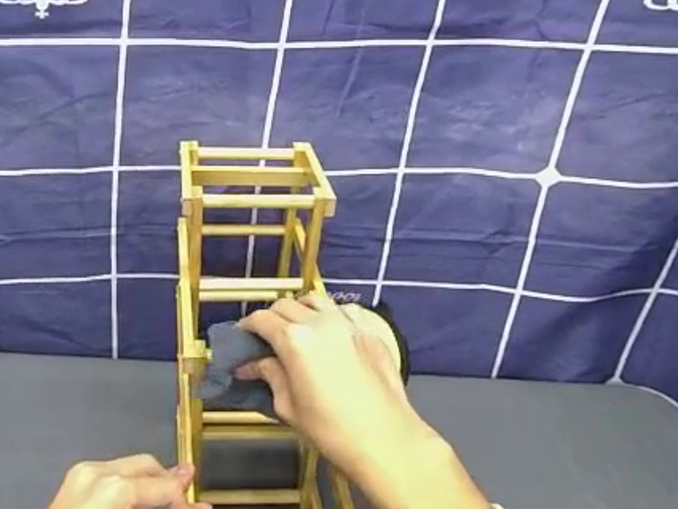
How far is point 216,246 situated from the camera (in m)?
0.81

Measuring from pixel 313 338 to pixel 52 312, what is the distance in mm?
453

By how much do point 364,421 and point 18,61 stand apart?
0.46 m

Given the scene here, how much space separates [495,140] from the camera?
79.6 cm

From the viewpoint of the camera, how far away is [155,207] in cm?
78.8

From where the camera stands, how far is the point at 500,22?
2.403 feet

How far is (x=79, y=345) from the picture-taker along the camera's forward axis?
0.88 metres

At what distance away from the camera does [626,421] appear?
0.93 meters

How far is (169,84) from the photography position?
0.69 metres

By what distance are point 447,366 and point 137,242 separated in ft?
1.34

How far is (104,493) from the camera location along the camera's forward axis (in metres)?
0.50

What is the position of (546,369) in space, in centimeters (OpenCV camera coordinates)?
(23.5, 14.2, 95.6)

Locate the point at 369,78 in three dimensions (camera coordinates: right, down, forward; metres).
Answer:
(0.031, -0.195, 0.727)

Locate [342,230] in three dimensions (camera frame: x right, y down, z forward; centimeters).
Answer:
(0.2, -3.1, 82.5)

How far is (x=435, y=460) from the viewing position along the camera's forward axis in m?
0.49
